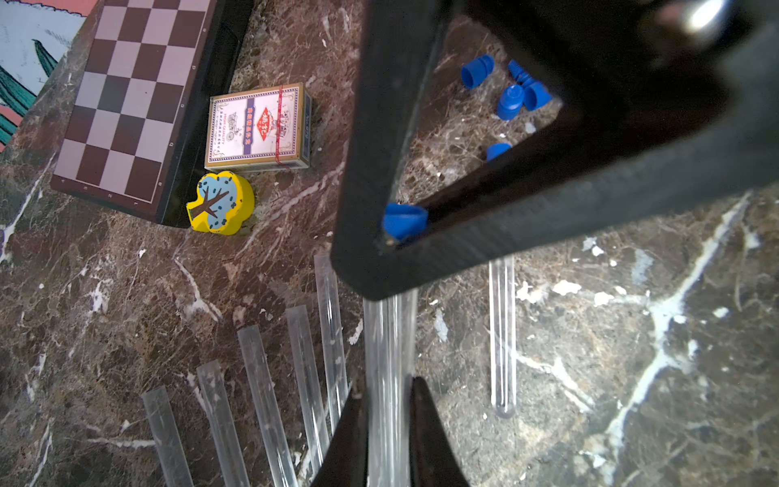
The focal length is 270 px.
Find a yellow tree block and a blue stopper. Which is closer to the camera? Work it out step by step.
Yellow tree block: at (223, 205), depth ≈ 22.4 cm
Blue stopper: at (477, 70), depth ≈ 18.8 cm
Compare the depths: 18.8 < 22.4
Answer: blue stopper
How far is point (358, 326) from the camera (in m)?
0.20
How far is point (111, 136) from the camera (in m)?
0.24
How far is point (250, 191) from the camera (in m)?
0.23
